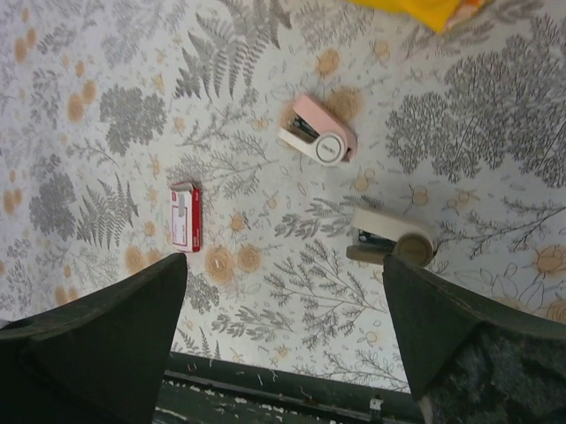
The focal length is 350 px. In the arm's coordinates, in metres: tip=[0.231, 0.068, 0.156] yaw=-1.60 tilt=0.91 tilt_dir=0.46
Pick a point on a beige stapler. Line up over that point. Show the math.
Beige stapler: at (392, 238)
Spot straight below the gripper: (375, 225)
Gap right in the picture ≈ 0.012 m
Gap up in the picture ≈ -0.010 m
Picture right, in the arm's axes = (cos(yaw), sin(yaw)) = (cos(-1.60), sin(-1.60)) = (-0.029, -1.000)
Picture up, in the arm's axes = (-sin(yaw), cos(yaw)) = (1.000, -0.029)
Move = gap right * picture right + gap up * picture up = 0.012 * (-0.029, -1.000) + (-0.010) * (1.000, -0.029) = (-0.010, -0.012) m
New position = tip + move = (0.231, 0.068) + (-0.010, -0.012) = (0.221, 0.056) m
Distance to move = sqrt((-0.010)^2 + (-0.012)^2) = 0.016 m
Lined up to begin with (within 0.02 m)? 0.016 < 0.02, so yes
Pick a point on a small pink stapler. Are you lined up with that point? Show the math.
Small pink stapler: at (318, 132)
Spot straight below the gripper: (375, 225)
Gap right in the picture ≈ -0.047 m
Gap up in the picture ≈ 0.071 m
Picture right, in the arm's axes = (cos(yaw), sin(yaw)) = (cos(-1.60), sin(-1.60)) = (-0.029, -1.000)
Picture up, in the arm's axes = (-sin(yaw), cos(yaw)) = (1.000, -0.029)
Move = gap right * picture right + gap up * picture up = -0.047 * (-0.029, -1.000) + 0.071 * (1.000, -0.029) = (0.072, 0.045) m
New position = tip + move = (0.231, 0.068) + (0.072, 0.045) = (0.303, 0.113) m
Distance to move = sqrt(0.072^2 + 0.045^2) = 0.085 m
Lined up (within 0.02 m)? 0.085 >= 0.02, so no
